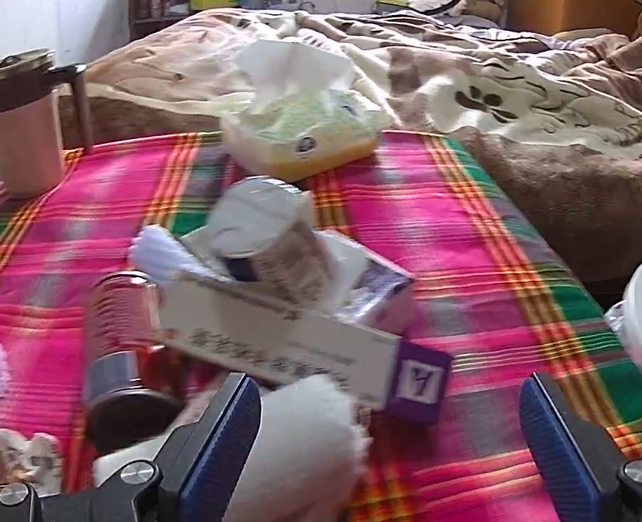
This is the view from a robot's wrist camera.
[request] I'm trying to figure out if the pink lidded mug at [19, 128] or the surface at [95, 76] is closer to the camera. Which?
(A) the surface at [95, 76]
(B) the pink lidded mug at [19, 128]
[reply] (B) the pink lidded mug at [19, 128]
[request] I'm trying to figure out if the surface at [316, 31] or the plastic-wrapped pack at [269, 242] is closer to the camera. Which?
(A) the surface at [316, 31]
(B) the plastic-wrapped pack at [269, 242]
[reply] (B) the plastic-wrapped pack at [269, 242]
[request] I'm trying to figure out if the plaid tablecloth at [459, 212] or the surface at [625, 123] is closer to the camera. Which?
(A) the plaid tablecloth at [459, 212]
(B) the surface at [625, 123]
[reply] (A) the plaid tablecloth at [459, 212]
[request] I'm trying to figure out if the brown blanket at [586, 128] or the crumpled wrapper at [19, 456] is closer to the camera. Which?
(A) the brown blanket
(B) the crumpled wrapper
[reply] (B) the crumpled wrapper
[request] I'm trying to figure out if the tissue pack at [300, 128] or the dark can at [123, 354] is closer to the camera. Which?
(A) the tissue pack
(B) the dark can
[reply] (B) the dark can
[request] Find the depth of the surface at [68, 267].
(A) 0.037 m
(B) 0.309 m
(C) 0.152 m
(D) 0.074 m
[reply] (B) 0.309 m
